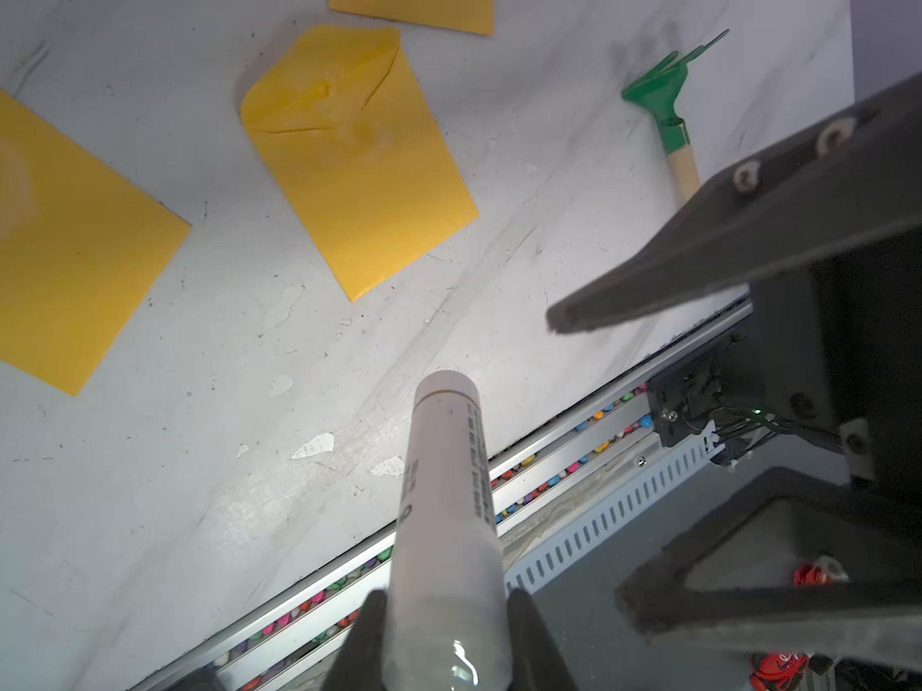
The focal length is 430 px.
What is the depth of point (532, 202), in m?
0.33
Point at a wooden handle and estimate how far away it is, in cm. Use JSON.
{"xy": [681, 159], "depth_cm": 35.1}
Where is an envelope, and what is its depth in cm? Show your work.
Pixel: (336, 114)
Edges: (284, 194), (428, 107)
Apparent size = √((428 - 284)² + (194 - 107)²) = 168 px
Real size ≈ 10.9 cm
Depth = focal length · real size / apparent size = 430 · 10.9 / 168 = 27.9 cm
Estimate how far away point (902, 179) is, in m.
0.07
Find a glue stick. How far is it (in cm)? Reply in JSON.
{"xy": [445, 666], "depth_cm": 7.6}
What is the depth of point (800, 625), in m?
0.08
